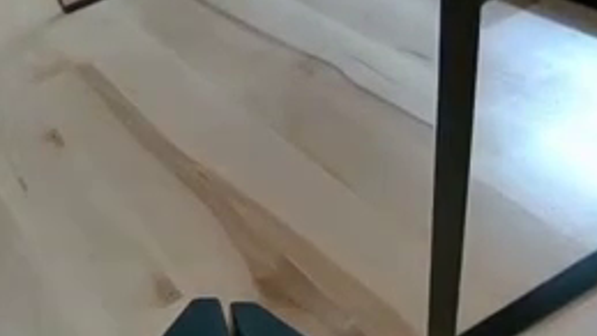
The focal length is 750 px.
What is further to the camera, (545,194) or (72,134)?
(72,134)

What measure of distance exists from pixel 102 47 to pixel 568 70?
0.896 ft

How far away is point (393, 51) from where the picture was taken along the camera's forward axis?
0.431 meters

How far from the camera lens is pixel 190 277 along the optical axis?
12.08 inches

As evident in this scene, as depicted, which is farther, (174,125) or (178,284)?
(174,125)

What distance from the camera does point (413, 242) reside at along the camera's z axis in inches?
12.22

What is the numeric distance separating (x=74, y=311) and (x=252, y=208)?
0.298 ft

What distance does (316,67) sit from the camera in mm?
428

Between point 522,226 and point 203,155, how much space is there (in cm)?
15.1

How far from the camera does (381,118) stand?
382 mm

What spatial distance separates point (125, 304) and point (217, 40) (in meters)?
0.218

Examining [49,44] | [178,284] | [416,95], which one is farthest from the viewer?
[49,44]

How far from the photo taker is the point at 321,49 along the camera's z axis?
1.454ft

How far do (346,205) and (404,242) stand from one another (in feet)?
0.110

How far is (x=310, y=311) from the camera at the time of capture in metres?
0.287

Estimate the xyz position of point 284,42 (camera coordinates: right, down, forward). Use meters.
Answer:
(-0.010, -0.074, 0.454)

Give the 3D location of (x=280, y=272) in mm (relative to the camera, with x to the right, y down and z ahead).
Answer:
(-8, 42, 305)

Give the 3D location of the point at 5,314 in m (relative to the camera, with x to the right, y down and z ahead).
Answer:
(-0.124, 0.062, 0.301)

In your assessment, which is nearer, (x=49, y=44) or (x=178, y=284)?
(x=178, y=284)

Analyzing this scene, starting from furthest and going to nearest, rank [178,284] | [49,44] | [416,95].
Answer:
[49,44] > [416,95] > [178,284]

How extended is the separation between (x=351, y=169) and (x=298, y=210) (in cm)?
3.6

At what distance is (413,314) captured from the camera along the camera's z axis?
0.922 feet

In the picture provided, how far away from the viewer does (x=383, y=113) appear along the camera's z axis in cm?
38.3
